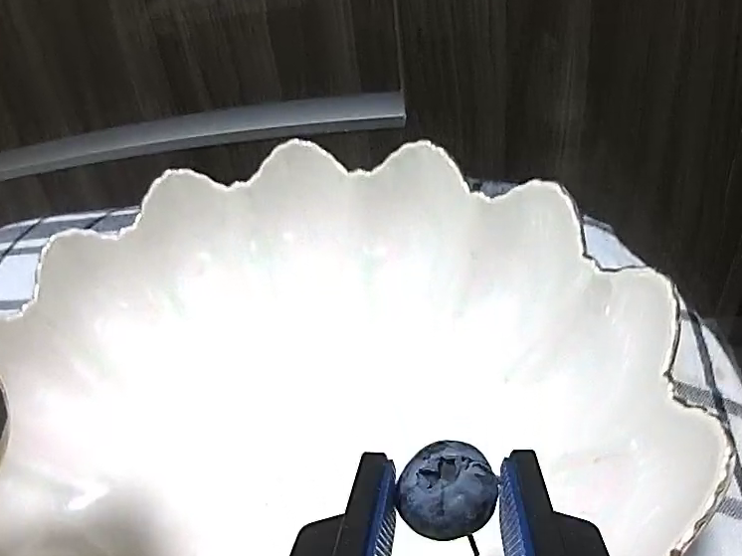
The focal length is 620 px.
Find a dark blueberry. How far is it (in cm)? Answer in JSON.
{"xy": [447, 488], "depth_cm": 11.1}
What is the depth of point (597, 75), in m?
0.551
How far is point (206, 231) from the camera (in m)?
0.274
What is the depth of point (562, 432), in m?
0.211
